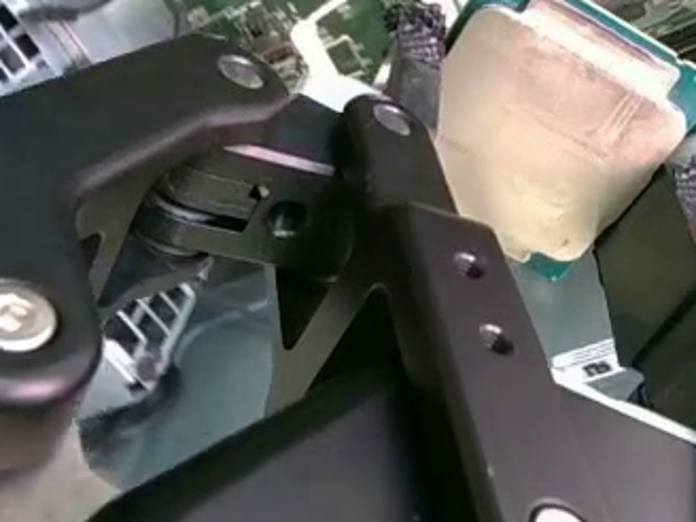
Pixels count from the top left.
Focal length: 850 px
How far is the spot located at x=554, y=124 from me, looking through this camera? 13.8cm.
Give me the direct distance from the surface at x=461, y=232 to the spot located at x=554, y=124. 5.6cm.
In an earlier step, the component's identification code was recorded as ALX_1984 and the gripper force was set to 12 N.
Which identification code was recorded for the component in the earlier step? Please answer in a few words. ALX_1984
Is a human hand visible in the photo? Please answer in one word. No
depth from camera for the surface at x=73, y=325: 6.7cm.
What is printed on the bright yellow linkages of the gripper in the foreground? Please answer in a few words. The linkages are black, not yellow.
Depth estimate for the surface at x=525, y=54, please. 13.1cm.
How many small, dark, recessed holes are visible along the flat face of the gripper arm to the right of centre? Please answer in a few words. Two recessed holes
